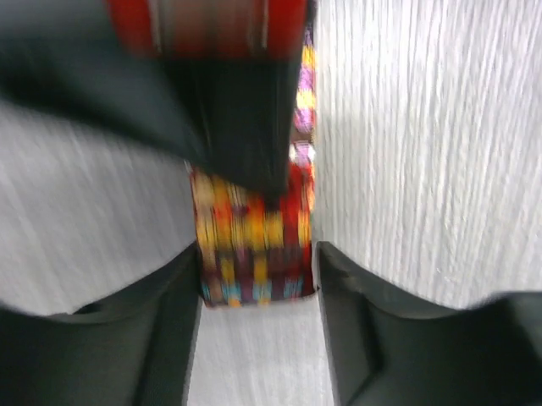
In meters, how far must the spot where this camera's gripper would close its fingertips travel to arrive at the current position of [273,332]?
0.059

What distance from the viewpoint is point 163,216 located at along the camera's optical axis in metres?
0.147

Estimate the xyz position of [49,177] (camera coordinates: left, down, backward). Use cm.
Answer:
(9.2, -1.2, -13.7)

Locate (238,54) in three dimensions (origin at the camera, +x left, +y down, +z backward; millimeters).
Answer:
(7, -32, -70)

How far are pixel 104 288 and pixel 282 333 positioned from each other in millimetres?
94

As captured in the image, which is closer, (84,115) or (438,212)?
(84,115)

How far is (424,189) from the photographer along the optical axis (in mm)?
148

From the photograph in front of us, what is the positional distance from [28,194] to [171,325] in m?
0.095

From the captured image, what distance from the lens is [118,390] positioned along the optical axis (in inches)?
2.55

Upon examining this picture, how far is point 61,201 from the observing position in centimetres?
14.2

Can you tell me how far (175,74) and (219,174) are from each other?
0.121 feet

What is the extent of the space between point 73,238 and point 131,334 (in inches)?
4.10

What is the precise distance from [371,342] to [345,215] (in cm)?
7.9

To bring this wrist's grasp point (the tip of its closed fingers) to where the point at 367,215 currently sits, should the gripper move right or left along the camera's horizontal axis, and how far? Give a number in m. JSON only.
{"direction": "right", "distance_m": 0.047}

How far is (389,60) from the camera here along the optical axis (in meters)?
0.124

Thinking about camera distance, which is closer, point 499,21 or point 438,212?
point 499,21

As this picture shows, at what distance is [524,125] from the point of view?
137 millimetres

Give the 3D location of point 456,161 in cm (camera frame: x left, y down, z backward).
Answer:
(-8.0, -1.9, -14.3)

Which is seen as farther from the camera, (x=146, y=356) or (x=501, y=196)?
(x=501, y=196)

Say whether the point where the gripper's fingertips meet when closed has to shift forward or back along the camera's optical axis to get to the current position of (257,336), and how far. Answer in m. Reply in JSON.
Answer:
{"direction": "forward", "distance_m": 0.030}

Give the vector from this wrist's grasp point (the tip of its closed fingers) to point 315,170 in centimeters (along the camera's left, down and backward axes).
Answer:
(-2.2, -3.3, 0.9)

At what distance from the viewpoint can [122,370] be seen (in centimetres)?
6.2

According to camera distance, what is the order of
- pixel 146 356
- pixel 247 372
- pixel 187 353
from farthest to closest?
1. pixel 247 372
2. pixel 187 353
3. pixel 146 356

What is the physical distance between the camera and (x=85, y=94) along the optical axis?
7.4cm

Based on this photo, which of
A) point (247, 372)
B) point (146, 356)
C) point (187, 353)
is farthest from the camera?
point (247, 372)

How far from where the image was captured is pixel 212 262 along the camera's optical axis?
12.6cm

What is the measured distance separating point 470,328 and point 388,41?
0.360 feet
